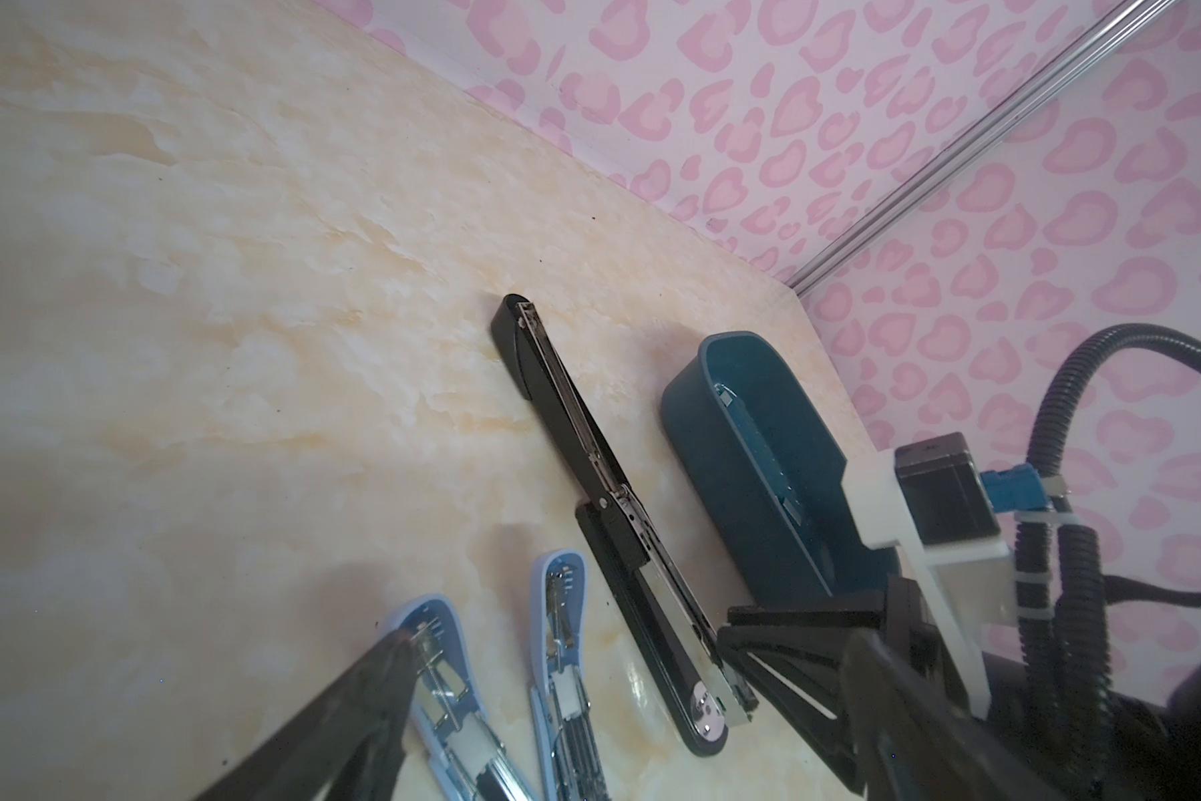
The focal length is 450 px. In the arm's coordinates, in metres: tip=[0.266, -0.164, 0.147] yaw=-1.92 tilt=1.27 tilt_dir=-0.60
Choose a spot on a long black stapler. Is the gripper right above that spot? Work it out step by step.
Long black stapler: pixel (710, 699)
Spot straight below the gripper: (395, 735)
Error right in the image ≈ 0.165 m
Error up in the image ≈ 0.024 m
Image right, in the arm's axes = (cos(yaw), sin(yaw)) = (cos(-1.92), sin(-1.92)) = (-0.342, -0.940)
Image up, in the arm's axes = (-sin(yaw), cos(yaw)) = (0.940, -0.342)
Move = error right × image right + error up × image up = 0.165 × (-0.342, -0.940) + 0.024 × (0.940, -0.342) = (-0.034, -0.163) m
New position = tip + move = (0.266, -0.164) + (-0.034, -0.163) = (0.232, -0.327) m
Length of the move = √((-0.034)² + (-0.163)²) = 0.167 m
Lined up (within 0.02 m)? 0.167 ≥ 0.02, so no
